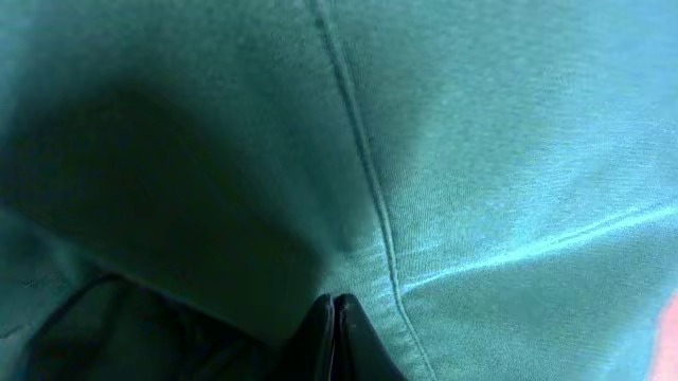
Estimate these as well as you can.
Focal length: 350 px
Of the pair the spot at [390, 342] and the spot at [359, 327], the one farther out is the spot at [390, 342].
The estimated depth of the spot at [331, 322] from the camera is 0.079 m.
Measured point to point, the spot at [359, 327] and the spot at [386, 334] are 0.076 m apart.
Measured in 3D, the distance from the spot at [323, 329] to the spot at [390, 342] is 0.081 m.
